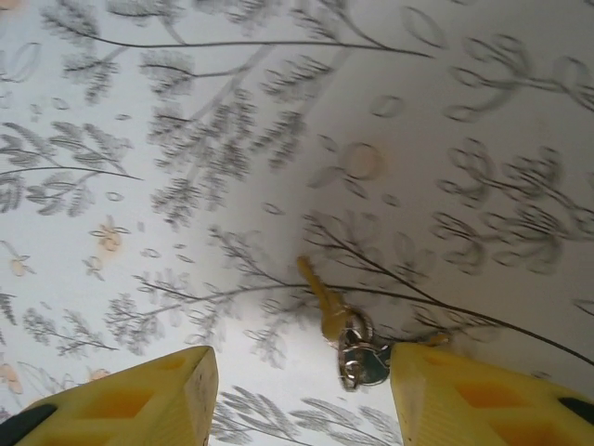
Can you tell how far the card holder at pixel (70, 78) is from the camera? Not in view.
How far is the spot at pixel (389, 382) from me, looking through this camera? 0.099 metres.
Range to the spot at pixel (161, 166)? 0.113 metres.
